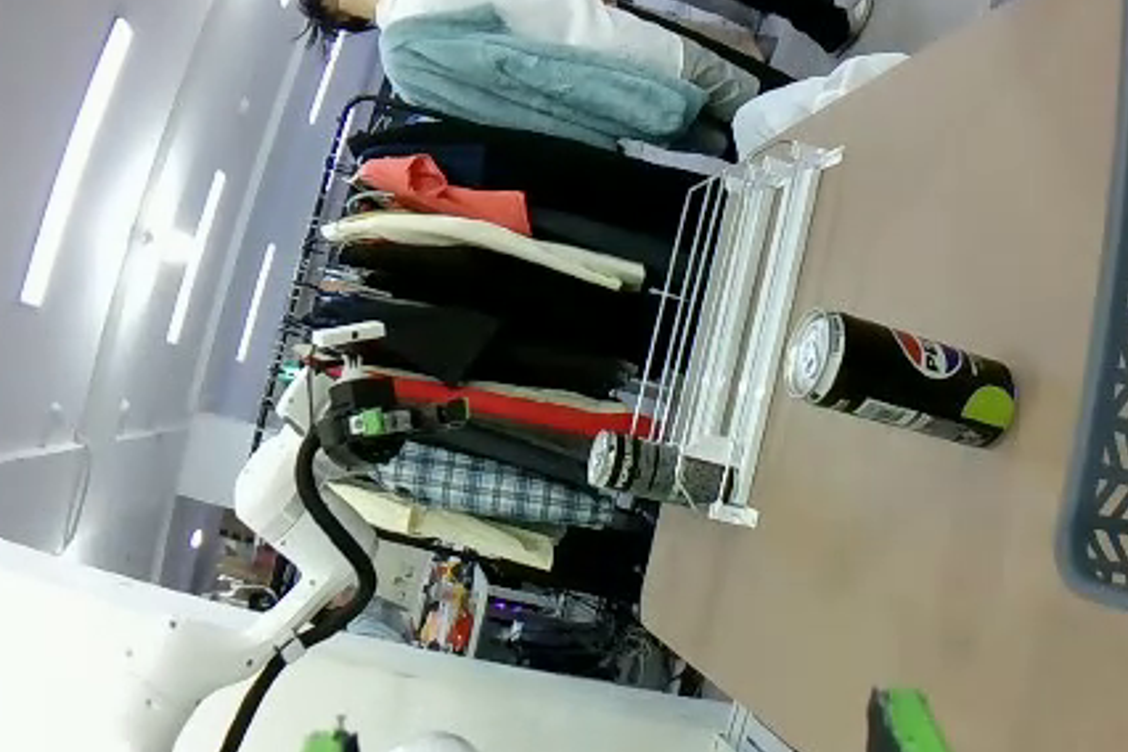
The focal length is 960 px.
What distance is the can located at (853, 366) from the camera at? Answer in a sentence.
In this image, the depth of the can located at (853, 366) is roughly 520 mm.

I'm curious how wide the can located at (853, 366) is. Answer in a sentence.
The span of the can located at (853, 366) from edge to edge is 52 mm.

